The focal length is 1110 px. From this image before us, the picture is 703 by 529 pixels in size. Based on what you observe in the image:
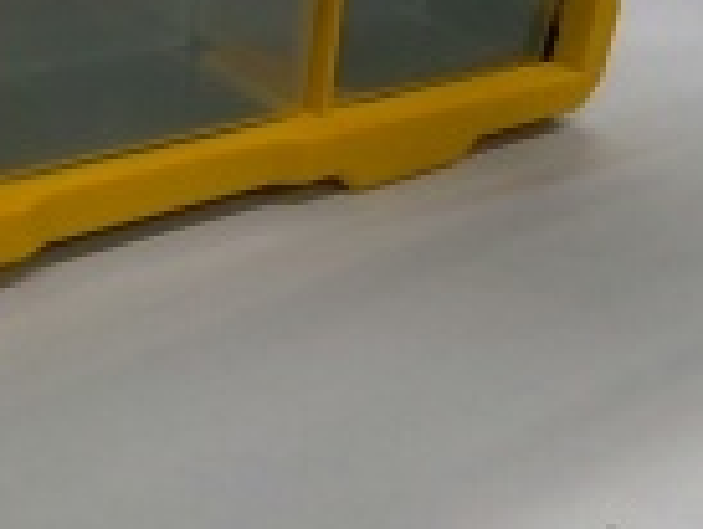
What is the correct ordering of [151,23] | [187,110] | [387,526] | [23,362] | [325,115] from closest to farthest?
[387,526] → [23,362] → [151,23] → [187,110] → [325,115]

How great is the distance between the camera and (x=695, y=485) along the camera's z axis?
258mm

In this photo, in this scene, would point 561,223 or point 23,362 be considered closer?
point 23,362

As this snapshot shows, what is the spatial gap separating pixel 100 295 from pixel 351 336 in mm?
67

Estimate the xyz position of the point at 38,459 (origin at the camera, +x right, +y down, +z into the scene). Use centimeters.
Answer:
(-6.7, 4.2, 23.6)

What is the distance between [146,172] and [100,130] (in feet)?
0.054

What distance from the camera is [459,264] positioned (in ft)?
1.111

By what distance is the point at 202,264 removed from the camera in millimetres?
317

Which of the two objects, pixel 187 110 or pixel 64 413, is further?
pixel 187 110

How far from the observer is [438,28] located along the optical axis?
0.378 meters

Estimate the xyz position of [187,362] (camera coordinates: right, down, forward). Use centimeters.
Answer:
(-4.0, 2.4, 27.4)

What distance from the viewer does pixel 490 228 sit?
0.362 metres

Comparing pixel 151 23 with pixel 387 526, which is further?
pixel 151 23

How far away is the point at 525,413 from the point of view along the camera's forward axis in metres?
0.275

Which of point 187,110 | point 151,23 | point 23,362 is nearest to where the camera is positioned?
point 23,362

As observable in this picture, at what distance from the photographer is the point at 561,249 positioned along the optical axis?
0.357m

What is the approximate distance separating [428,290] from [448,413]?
0.192ft

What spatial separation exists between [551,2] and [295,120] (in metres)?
0.122

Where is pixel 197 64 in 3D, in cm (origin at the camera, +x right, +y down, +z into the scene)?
(-4.3, -5.6, 31.8)

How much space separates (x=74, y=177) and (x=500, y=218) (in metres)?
0.141

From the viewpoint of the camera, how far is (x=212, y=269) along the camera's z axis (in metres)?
0.314

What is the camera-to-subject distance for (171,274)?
12.18 inches

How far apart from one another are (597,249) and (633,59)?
205mm
